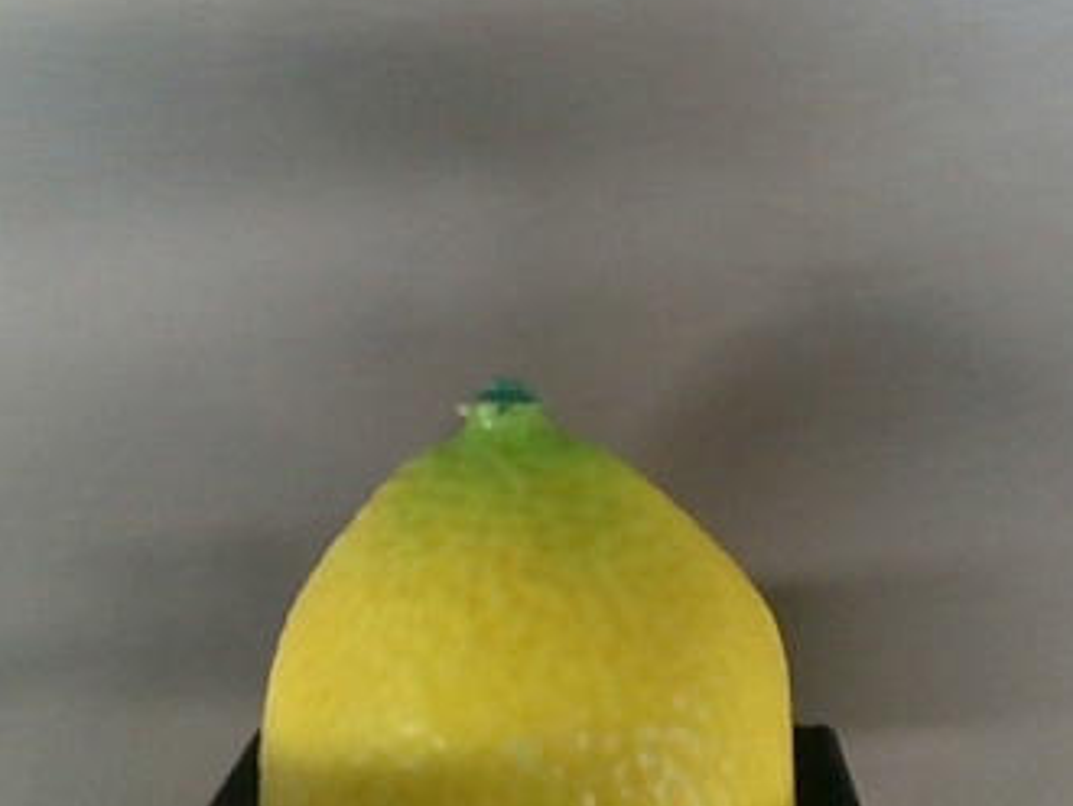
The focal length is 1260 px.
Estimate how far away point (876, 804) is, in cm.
20.1
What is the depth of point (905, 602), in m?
0.19
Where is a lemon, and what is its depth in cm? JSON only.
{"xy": [531, 768], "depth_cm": 11.7}
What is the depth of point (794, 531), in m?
0.19
